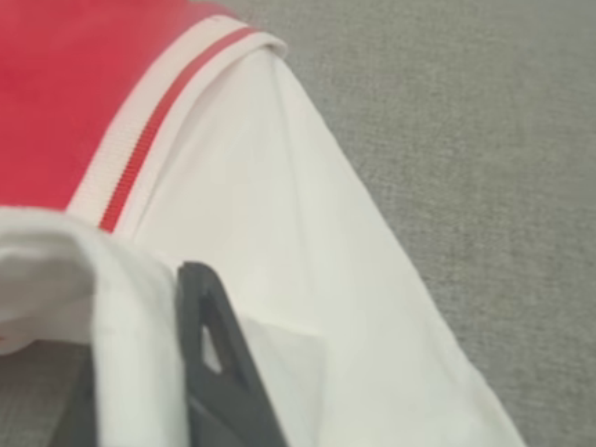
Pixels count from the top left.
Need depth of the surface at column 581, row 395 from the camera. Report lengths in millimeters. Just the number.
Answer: 137
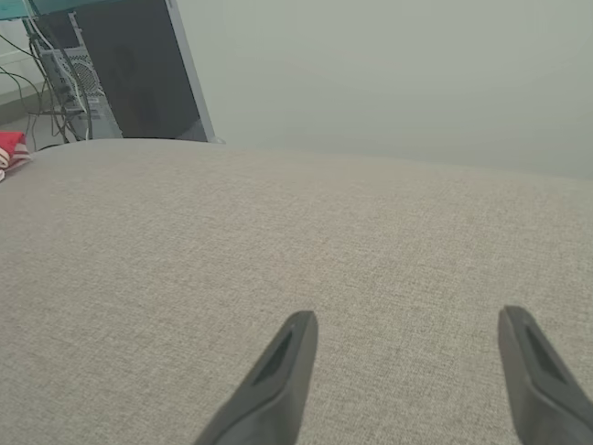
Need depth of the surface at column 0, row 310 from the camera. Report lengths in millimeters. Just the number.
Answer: 298
